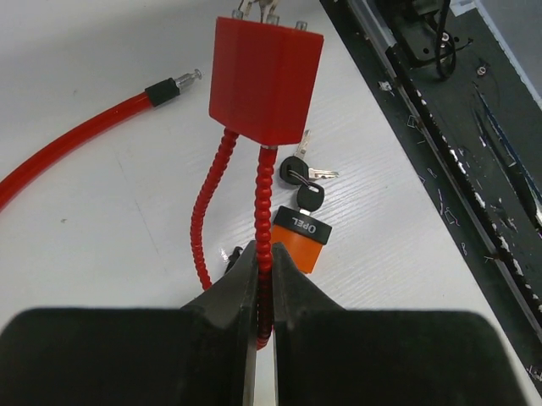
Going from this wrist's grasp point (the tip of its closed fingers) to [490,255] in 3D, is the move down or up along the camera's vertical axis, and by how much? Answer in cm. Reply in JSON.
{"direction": "down", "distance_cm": 2.8}

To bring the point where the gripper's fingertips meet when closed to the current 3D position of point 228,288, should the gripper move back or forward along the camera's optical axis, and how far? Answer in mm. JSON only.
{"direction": "back", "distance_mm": 57}

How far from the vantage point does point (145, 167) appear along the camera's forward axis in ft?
0.893

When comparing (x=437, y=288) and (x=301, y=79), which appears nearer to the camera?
(x=301, y=79)

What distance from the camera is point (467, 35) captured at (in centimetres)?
34.3

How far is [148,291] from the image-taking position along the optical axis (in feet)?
0.834

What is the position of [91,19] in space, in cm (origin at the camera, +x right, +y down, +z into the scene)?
(-16.2, -16.9, 29.1)

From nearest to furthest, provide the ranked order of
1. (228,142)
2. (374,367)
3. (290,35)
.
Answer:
(374,367), (290,35), (228,142)

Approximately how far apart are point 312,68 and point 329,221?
8.18 inches

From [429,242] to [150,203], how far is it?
246 mm

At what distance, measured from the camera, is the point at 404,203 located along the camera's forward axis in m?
0.300

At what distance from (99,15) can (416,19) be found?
12.00 inches

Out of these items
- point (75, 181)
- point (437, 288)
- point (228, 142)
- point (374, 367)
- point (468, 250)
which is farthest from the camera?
point (468, 250)

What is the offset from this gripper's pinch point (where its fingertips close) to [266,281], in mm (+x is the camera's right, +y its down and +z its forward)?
(2, 6, -38)

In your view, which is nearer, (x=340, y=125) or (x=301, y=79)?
(x=301, y=79)

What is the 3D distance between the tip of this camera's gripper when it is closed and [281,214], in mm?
113

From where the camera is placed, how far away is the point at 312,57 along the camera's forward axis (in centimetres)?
8.6

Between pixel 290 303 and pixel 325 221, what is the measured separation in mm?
210

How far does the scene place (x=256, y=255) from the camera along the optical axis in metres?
0.121

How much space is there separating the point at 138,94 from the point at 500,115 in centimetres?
35.1

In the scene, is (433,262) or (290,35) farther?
(433,262)

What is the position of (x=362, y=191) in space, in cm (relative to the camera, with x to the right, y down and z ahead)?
(8.1, -1.5, 29.6)

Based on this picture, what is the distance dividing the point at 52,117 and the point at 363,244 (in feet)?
0.927

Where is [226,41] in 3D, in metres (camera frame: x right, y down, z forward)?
(-0.013, -0.047, 0.093)

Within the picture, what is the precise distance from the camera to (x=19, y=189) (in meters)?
0.251

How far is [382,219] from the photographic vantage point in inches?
11.56

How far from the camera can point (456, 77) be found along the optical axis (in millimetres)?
332
